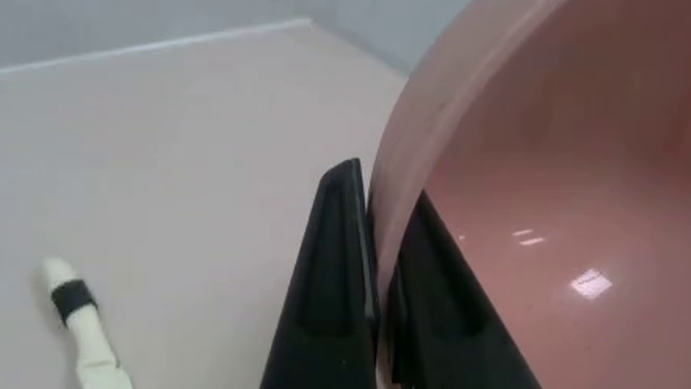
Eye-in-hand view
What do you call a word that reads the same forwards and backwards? A word that reads the same both ways is called a palindrome.
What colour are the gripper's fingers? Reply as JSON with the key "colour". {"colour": "black"}
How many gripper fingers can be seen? Two gripper fingers can be seen.
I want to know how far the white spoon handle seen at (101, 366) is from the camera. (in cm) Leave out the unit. 29.9
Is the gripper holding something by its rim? Yes, it is.
